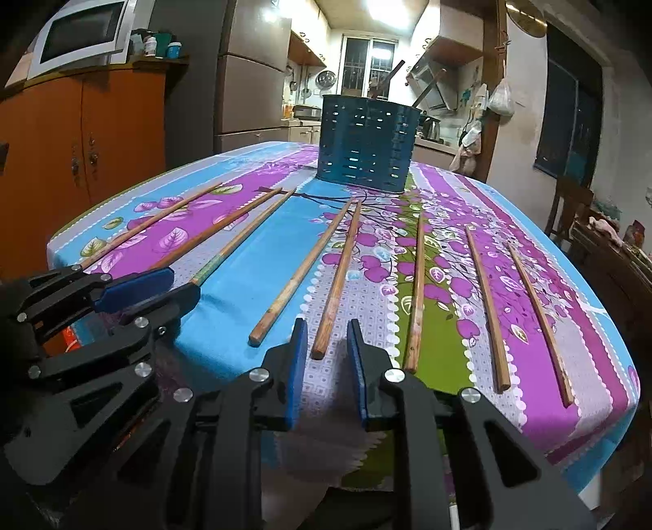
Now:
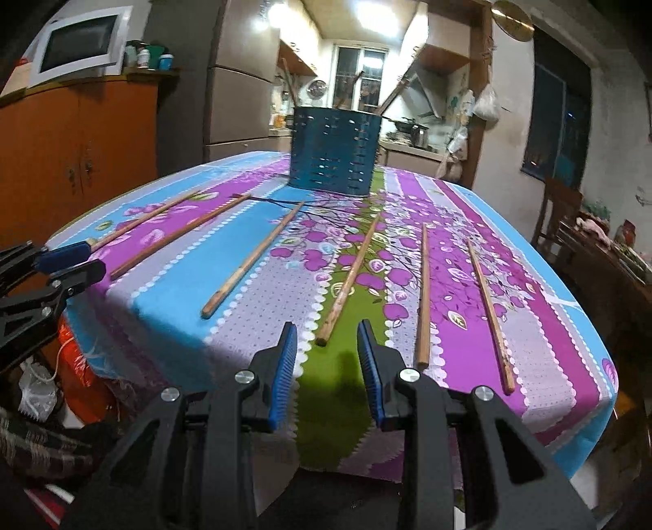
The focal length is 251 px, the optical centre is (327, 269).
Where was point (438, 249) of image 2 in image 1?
[485, 255]
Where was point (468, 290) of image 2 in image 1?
[521, 300]
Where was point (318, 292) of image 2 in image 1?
[389, 309]
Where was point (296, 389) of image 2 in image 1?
hidden
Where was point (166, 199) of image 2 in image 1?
[183, 192]
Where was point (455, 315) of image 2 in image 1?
[517, 329]
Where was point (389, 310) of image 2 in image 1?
[462, 327]
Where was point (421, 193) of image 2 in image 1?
[450, 189]
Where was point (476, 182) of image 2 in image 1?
[489, 177]
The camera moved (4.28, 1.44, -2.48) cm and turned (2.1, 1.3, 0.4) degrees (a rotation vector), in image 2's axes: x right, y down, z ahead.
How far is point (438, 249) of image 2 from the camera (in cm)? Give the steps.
Same point in image 1: (485, 255)
Lens distortion: too large to triangulate
Depth by eye ≈ 26.5 cm
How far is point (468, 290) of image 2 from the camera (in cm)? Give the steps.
Same point in image 1: (521, 300)
Lens distortion: too large to triangulate
Depth by eye ≈ 20.2 cm
